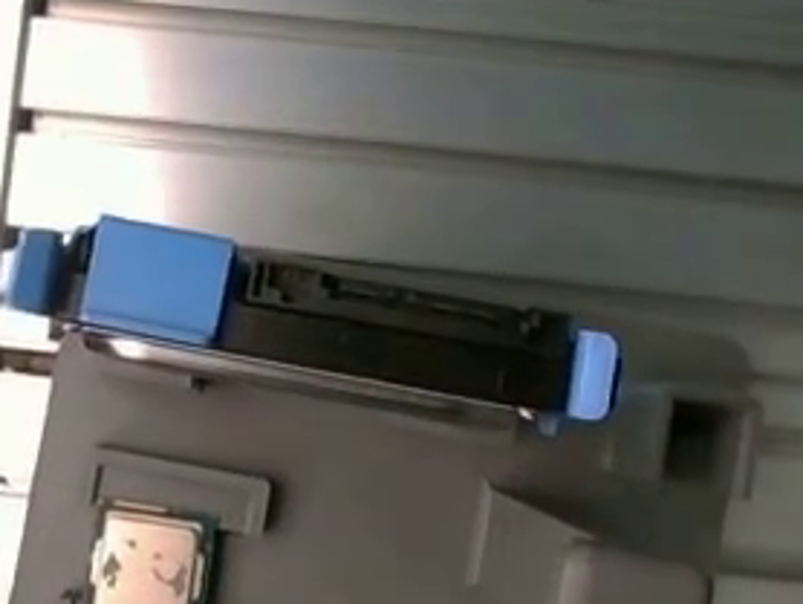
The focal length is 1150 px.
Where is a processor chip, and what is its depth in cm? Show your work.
Pixel: (151, 553)
Edges: (94, 557), (203, 573)
Span in pixels = √((203 - 94)² + (573 - 557)²) = 110 px
True span ≈ 3.4 cm
Distance from the camera = focal length × true span / span in pixels = 1150 × 3.4 / 110 = 35.5 cm
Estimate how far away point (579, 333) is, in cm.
20.9
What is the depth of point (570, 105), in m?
0.376
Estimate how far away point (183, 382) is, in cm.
35.0
